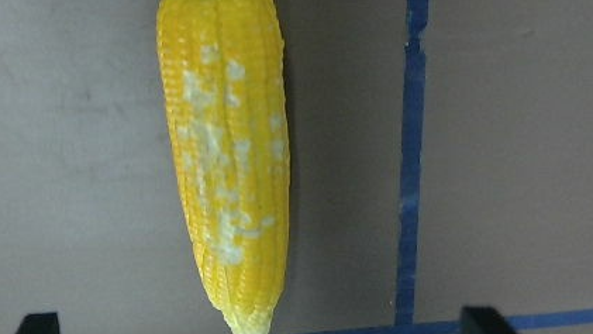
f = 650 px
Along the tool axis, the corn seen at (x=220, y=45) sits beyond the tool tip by 0.11 metres.
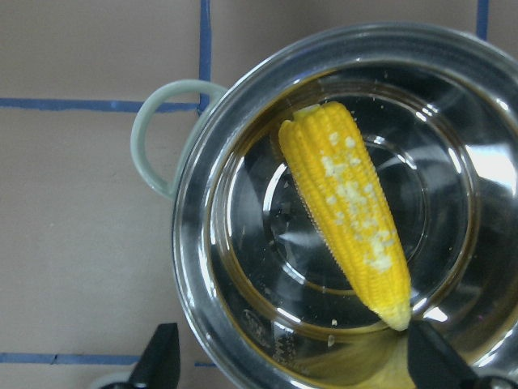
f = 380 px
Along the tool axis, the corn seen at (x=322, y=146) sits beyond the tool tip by 0.09 metres.
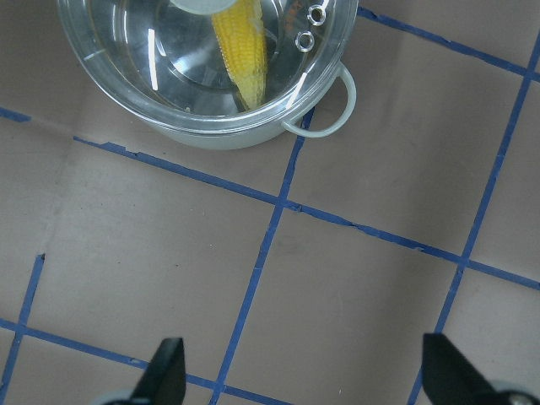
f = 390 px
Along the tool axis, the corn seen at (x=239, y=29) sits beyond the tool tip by 0.22 metres.
